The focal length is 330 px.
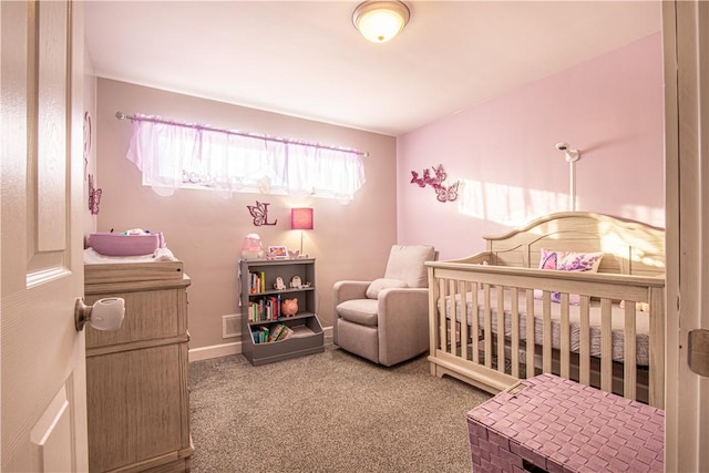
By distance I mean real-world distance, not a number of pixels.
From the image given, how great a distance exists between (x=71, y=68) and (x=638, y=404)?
1822 mm

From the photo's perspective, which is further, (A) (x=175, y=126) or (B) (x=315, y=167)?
(B) (x=315, y=167)

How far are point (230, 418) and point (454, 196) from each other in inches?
113

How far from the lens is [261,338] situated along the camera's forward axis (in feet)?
9.97

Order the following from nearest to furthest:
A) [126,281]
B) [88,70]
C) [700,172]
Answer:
[700,172]
[126,281]
[88,70]

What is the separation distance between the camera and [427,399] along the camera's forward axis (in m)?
2.22

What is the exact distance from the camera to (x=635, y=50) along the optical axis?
91.6 inches

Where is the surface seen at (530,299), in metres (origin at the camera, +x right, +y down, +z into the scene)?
(1.06, 0.38, 2.01)

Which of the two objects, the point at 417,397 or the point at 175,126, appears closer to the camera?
the point at 417,397

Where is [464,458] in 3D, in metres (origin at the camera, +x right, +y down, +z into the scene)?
(0.54, 1.08, 1.63)

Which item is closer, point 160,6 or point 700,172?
point 700,172

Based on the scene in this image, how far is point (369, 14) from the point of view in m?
1.88

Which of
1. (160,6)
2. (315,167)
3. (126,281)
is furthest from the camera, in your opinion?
(315,167)

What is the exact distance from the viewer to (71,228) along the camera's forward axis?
63 cm

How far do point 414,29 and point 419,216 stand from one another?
224 centimetres

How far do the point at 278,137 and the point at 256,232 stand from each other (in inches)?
39.4

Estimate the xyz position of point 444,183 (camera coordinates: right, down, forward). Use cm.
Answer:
(101, -59, 372)

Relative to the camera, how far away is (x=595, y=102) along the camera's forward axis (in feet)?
8.38

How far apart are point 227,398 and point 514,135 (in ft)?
10.5

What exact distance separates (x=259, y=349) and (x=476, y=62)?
2.92 meters

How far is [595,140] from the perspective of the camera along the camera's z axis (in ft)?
8.39

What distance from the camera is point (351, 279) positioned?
3.95 m

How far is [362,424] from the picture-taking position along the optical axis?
193 cm
